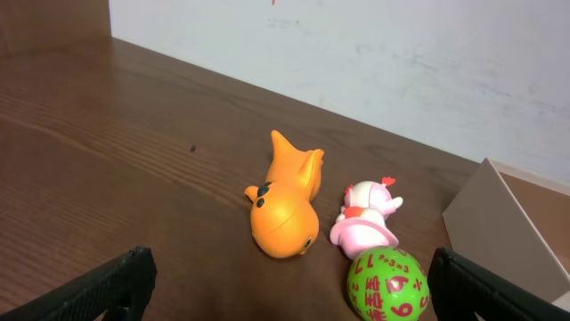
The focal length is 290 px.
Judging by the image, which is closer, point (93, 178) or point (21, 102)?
point (93, 178)

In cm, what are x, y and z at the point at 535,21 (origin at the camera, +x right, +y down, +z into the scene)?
(38.4, -21.5, 44.3)

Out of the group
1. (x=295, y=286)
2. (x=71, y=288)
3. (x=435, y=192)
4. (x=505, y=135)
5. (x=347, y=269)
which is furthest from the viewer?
(x=505, y=135)

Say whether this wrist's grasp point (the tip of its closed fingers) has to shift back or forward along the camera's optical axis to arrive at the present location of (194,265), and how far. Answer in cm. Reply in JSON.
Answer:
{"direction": "forward", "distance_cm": 16.3}

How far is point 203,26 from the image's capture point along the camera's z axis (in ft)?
1.984

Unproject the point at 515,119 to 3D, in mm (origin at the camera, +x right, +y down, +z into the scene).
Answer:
(420, -76, 527)

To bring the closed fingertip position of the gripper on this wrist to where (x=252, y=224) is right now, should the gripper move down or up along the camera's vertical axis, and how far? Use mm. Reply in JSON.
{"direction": "down", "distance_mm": 23}

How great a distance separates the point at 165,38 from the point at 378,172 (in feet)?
1.777

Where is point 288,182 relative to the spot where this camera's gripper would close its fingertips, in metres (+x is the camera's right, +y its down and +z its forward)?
(0.002, -0.013, 0.190)

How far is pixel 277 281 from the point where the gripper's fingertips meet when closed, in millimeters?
187

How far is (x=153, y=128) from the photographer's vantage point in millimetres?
411

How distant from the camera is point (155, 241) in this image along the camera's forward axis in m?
0.268

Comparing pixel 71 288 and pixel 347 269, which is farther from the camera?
pixel 347 269

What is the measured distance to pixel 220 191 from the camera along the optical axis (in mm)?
343

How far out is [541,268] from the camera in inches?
8.70

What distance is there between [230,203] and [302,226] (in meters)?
0.106

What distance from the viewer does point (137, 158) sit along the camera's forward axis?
0.354m

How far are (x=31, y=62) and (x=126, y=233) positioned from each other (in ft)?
1.376

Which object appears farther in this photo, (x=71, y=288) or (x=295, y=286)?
(x=295, y=286)

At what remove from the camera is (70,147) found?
1.113ft

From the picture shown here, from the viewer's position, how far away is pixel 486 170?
340mm

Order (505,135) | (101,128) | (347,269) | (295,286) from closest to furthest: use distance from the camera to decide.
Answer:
1. (295,286)
2. (347,269)
3. (101,128)
4. (505,135)

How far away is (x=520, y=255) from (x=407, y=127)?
0.374 metres

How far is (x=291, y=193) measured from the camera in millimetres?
271

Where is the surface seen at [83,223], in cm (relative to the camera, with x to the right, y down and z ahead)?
(-18.8, 5.7, 26.4)

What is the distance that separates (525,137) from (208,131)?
1.901 ft

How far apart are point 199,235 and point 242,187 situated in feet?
0.291
